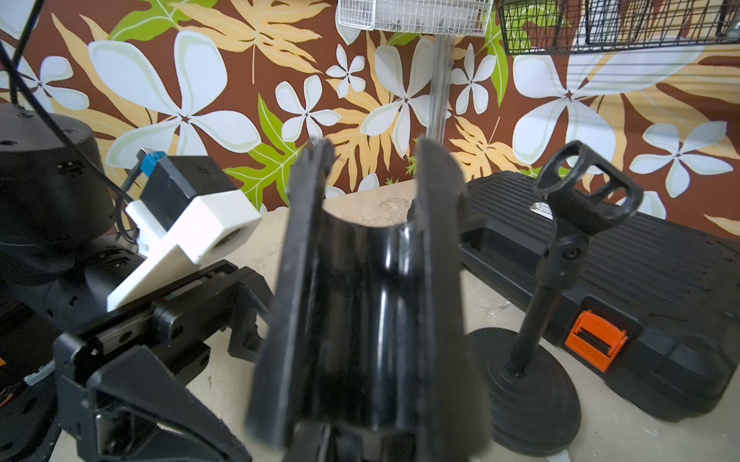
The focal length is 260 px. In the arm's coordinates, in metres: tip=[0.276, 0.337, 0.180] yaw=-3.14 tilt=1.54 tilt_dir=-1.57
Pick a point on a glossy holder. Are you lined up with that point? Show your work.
Glossy holder: at (535, 406)
Spot straight below the gripper: (370, 378)
Offset right in the picture ≈ 0.144 m
Offset up in the picture ≈ 0.072 m, after correcting for the viewing angle (in raw pixels, the point is below the landing spot)
Picture right, in the arm's axes = (cos(yaw), sin(yaw)) = (cos(-3.14), sin(-3.14)) = (-1.000, -0.002)
Picture up, in the arm's axes = (-sin(yaw), cos(yaw)) = (0.002, -1.000)
Move = offset right × picture right + offset up × picture up = 0.144 × (-1.000, -0.002) + 0.072 × (0.002, -1.000) = (-0.144, -0.072) m
Goal = tip + move = (0.276, 0.337) + (-0.144, -0.072) = (0.132, 0.265) m
Distance to move = √((-0.144)² + (-0.072)²) = 0.161 m
Lined up (within 0.02 m)? 0.161 ≥ 0.02, so no
